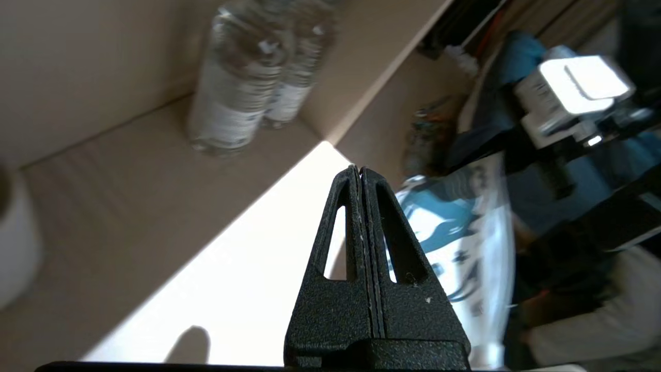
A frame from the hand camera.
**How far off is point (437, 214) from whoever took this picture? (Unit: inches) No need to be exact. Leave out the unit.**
11

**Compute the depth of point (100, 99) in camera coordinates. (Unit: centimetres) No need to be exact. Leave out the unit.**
29

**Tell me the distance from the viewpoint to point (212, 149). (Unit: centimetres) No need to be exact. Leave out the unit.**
36

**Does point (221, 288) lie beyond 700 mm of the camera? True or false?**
false

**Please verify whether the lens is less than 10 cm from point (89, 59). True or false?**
false

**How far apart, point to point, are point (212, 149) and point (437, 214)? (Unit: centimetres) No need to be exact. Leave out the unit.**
24

